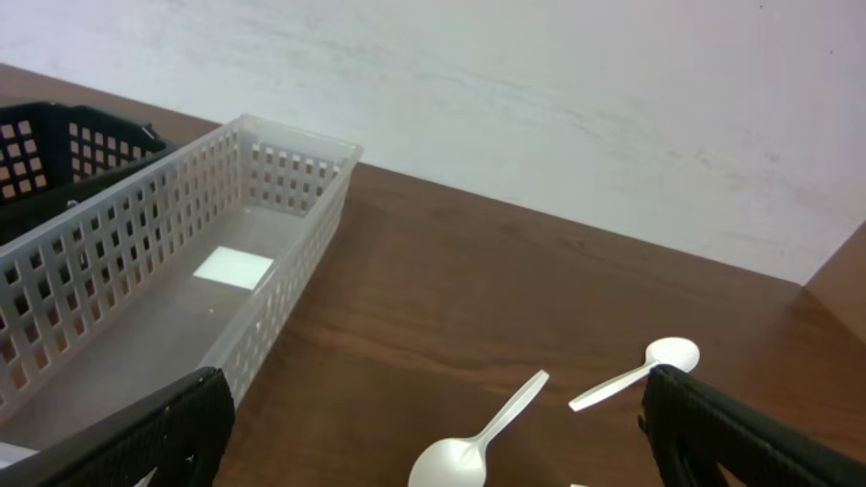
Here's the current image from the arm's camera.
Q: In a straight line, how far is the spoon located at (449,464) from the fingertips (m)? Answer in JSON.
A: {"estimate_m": 0.198}
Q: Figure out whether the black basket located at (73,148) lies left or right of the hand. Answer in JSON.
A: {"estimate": "left"}
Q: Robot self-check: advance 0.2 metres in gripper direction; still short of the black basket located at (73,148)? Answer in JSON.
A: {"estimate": true}
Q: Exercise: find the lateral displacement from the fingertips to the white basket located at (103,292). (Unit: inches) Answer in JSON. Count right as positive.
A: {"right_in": -8.4}
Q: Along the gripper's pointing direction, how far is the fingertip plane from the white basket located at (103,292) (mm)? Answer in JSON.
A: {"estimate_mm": 169}
